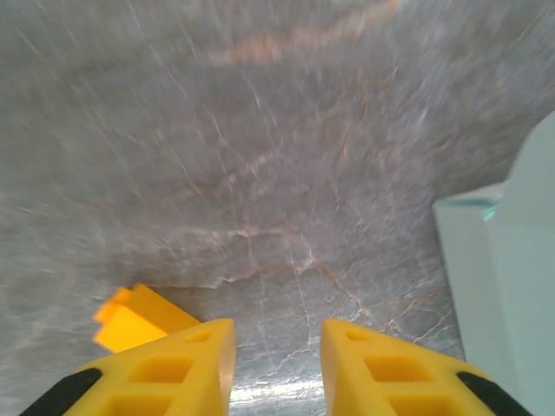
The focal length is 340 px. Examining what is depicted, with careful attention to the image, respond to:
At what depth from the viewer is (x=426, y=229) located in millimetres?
171

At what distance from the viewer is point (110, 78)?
14.6cm

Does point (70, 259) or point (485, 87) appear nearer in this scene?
point (70, 259)

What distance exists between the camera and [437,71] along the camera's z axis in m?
0.169

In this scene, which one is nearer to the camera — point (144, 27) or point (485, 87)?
point (144, 27)

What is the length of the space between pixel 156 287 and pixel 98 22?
4.61 inches

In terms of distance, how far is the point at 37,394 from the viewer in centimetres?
15.1

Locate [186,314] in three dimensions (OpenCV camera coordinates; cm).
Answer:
(-3.9, 4.7, 15.3)

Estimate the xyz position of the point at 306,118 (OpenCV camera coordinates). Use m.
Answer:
(0.016, -0.042, 0.160)

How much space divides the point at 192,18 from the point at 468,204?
0.522ft

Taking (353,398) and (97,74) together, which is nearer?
(353,398)

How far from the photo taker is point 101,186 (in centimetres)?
14.7

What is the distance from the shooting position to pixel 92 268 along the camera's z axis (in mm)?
148

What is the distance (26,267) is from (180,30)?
122mm

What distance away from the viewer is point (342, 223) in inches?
6.48

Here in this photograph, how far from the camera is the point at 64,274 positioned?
0.146 meters

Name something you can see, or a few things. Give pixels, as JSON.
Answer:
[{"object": "box", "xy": [508, 294]}]

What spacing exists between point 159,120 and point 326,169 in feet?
0.259
